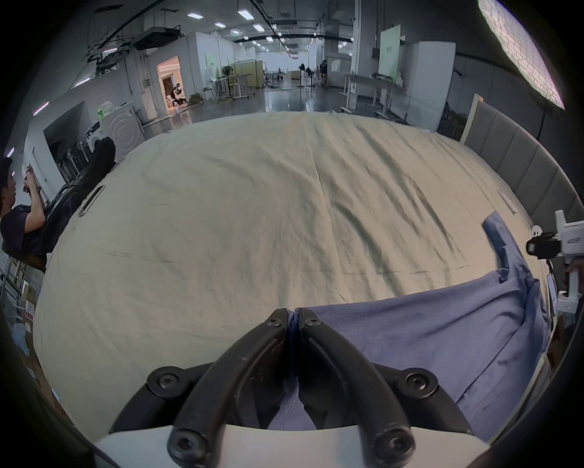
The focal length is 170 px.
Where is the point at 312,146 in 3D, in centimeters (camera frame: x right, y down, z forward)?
(4.8, -21.4, 38.4)

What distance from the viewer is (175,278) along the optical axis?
182 mm

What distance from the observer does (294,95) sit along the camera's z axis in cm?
364.7

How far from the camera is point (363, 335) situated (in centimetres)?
13.9

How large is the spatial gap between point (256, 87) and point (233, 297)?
22.545ft

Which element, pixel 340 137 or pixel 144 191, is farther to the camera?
pixel 340 137

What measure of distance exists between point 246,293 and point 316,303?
0.074 m

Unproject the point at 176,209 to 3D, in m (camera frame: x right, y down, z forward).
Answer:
(-0.202, -0.044, 0.257)

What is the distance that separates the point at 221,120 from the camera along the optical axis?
0.629m

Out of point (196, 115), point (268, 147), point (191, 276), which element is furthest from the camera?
point (196, 115)

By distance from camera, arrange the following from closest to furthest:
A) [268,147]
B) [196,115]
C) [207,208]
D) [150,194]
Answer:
[207,208] < [150,194] < [268,147] < [196,115]

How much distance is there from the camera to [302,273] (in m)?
0.188

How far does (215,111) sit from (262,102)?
42.95 inches

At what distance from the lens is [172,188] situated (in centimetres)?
29.9

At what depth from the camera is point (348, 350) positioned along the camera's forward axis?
0.060 metres

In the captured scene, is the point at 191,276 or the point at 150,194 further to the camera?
the point at 150,194

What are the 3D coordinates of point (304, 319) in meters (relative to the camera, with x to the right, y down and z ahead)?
(0.007, 0.045, 0.086)

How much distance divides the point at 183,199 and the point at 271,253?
20.6 cm

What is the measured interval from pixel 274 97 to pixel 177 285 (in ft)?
16.063

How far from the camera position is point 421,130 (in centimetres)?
62.9

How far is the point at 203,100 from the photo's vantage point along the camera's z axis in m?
4.104

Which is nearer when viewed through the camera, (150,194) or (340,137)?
(150,194)

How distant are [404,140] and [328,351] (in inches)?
27.17
